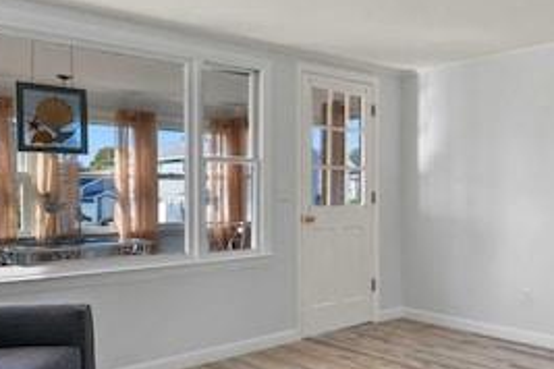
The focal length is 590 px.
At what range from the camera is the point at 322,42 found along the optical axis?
4.42m

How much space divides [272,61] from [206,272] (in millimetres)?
1686

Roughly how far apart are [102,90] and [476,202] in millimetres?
3302

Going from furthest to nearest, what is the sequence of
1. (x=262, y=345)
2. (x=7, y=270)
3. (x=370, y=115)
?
(x=370, y=115), (x=262, y=345), (x=7, y=270)

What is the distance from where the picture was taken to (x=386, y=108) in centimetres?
543

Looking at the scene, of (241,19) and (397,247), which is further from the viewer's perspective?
(397,247)

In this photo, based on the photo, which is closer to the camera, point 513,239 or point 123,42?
point 123,42

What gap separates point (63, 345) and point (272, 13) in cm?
227

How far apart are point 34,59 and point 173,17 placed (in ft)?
4.06

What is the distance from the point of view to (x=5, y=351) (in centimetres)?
254

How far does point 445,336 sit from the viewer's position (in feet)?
15.4

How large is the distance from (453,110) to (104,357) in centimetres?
343

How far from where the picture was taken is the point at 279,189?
4586mm

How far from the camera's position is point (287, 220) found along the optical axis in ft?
15.3

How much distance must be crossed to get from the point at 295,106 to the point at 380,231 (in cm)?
143

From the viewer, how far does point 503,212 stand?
469 centimetres

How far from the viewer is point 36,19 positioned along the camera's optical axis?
354cm

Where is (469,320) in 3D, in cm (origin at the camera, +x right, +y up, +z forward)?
(165, -117, 490)

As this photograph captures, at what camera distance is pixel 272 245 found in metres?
4.54

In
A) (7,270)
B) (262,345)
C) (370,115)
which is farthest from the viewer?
(370,115)

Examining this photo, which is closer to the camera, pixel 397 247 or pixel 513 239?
pixel 513 239

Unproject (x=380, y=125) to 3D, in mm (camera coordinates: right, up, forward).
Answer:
(953, 527, 5366)

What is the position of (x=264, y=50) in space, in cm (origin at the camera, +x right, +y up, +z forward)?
(-8, 100, 454)
